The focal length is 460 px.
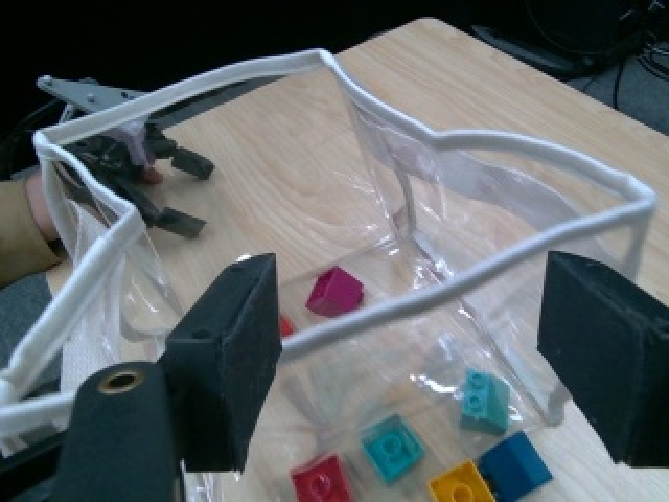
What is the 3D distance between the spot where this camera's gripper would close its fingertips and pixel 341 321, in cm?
3.4

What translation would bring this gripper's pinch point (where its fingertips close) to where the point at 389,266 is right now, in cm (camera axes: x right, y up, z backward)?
(3.2, -0.7, -29.0)

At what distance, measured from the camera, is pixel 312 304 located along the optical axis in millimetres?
371

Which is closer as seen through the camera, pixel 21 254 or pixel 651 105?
pixel 21 254

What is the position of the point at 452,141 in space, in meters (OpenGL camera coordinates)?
(0.053, 0.049, -0.198)

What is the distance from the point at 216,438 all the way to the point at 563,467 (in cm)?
29.4

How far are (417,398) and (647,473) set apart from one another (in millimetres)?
153

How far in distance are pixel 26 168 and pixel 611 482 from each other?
1.592m

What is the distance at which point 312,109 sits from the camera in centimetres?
56.2

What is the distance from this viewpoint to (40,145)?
236 mm

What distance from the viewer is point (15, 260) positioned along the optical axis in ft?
1.398

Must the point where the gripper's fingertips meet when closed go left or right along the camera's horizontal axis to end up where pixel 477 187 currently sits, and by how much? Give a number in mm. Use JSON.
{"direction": "right", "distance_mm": 61}

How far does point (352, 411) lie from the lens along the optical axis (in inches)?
12.87

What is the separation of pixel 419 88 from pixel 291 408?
41.3 cm

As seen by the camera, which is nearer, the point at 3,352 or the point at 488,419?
the point at 488,419

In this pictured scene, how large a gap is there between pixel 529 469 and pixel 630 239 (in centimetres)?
16.0

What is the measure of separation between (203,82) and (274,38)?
4.087ft

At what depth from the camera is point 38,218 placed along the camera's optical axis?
0.427 meters

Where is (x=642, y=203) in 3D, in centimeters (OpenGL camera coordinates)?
(10.8, 1.7, -15.0)

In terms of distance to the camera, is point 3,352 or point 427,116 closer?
point 427,116

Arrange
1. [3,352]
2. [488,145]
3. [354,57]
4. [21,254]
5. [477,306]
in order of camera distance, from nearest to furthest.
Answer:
[488,145] < [477,306] < [21,254] < [354,57] < [3,352]

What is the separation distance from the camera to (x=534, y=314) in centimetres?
35.2

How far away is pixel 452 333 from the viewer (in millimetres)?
352

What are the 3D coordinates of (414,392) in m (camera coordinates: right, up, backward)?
(0.059, -0.103, -0.328)

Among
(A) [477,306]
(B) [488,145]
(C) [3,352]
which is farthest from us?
(C) [3,352]

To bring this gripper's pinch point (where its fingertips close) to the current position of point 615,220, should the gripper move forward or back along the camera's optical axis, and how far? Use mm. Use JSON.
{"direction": "forward", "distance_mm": 39}

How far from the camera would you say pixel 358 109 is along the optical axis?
24.7 centimetres
